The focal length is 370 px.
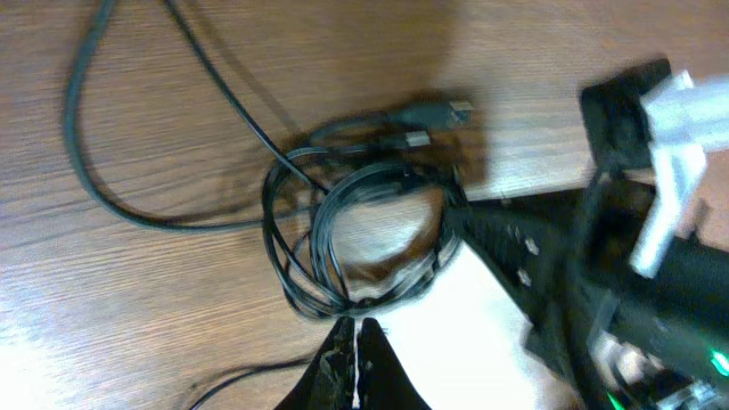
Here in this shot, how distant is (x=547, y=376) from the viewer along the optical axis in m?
0.36

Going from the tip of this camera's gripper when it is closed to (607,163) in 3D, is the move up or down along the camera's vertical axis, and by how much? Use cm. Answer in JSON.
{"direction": "up", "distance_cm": 5.1}

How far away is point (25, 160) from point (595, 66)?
0.32m

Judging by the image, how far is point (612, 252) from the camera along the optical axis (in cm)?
15.9

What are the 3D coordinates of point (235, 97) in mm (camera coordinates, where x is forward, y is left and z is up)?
(177, 62, 52)

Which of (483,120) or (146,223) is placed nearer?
(146,223)

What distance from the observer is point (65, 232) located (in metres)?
0.17

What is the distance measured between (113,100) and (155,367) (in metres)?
0.15

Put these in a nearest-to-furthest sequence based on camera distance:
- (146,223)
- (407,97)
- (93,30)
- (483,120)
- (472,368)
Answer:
1. (93,30)
2. (146,223)
3. (407,97)
4. (483,120)
5. (472,368)

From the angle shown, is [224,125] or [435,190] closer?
[224,125]

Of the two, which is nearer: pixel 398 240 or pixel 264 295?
pixel 264 295

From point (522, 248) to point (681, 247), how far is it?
69 mm

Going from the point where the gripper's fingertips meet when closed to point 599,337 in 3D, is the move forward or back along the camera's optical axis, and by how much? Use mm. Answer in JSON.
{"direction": "forward", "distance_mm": 57}

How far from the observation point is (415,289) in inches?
10.00

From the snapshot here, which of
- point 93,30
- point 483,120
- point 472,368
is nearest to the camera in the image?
point 93,30

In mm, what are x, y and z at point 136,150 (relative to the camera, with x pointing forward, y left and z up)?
(170, 106, 25)

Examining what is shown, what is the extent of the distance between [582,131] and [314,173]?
7.75 inches

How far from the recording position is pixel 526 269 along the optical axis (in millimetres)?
198

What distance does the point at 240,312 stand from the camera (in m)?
0.22

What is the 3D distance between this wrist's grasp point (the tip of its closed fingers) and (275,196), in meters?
0.12

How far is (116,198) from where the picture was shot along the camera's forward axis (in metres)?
0.17

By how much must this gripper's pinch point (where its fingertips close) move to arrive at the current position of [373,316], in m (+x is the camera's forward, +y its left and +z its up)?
(0.159, -0.006, -0.042)

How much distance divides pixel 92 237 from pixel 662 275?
0.832ft

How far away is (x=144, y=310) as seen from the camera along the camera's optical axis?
0.20m

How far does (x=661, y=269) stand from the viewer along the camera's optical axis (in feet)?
0.49

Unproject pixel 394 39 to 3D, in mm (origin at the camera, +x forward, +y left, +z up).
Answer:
(194, -15, 87)

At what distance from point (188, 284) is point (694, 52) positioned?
38.6cm
